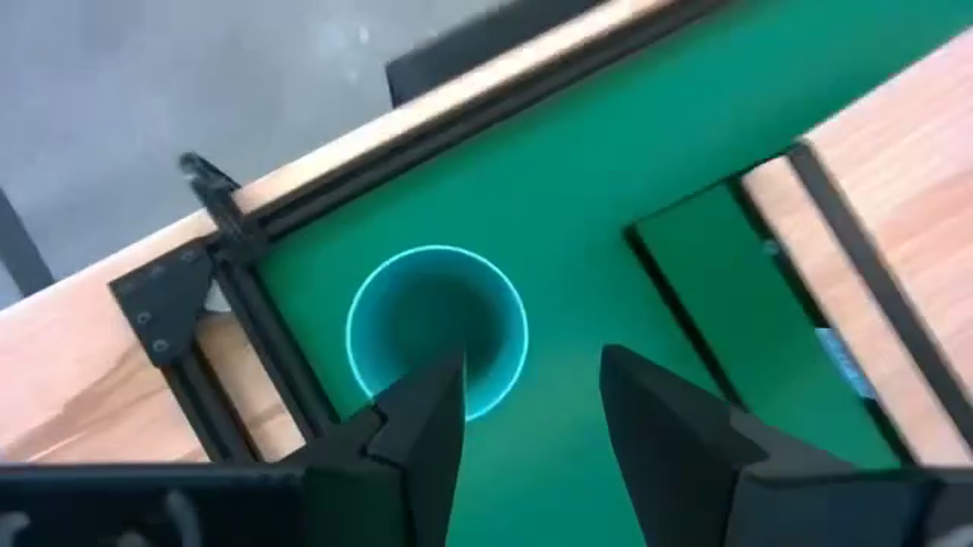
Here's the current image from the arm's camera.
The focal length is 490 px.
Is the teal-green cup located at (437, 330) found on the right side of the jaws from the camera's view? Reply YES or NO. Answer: NO
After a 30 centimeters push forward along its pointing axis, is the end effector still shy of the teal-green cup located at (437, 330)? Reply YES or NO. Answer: NO
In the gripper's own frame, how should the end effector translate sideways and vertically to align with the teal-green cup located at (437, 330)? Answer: left 4.8 centimeters; down 9.4 centimeters
